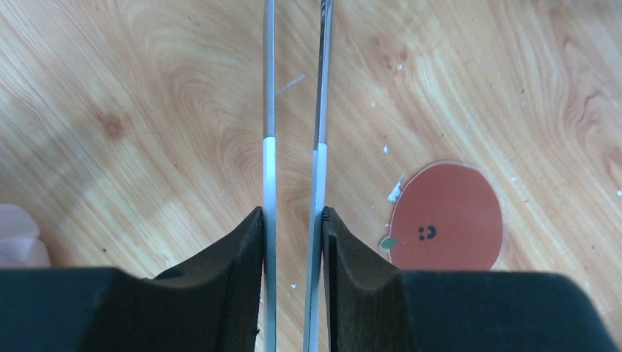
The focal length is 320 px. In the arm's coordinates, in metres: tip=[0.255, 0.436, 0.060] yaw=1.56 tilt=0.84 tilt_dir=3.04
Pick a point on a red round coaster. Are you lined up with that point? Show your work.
Red round coaster: pixel (447, 215)
Spot straight below the gripper: (291, 203)
Offset right in the image: about 0.100 m
Offset up in the image: about -0.009 m
Image right, in the arm's axes = (cos(yaw), sin(yaw)) = (cos(1.56), sin(1.56)) = (0.011, 1.000)
Image up, in the arm's axes = (-sin(yaw), cos(yaw)) = (-1.000, 0.011)
Move = offset right * image right + offset up * image up = 0.100 * (0.011, 1.000) + (-0.009) * (-1.000, 0.011) = (0.010, 0.100) m
Goal = tip + move = (0.255, 0.436) + (0.010, 0.100) = (0.265, 0.536) m
Length of the move = sqrt(0.010^2 + 0.100^2) = 0.100 m
Lined up (within 0.02 m)? 0.100 >= 0.02, so no
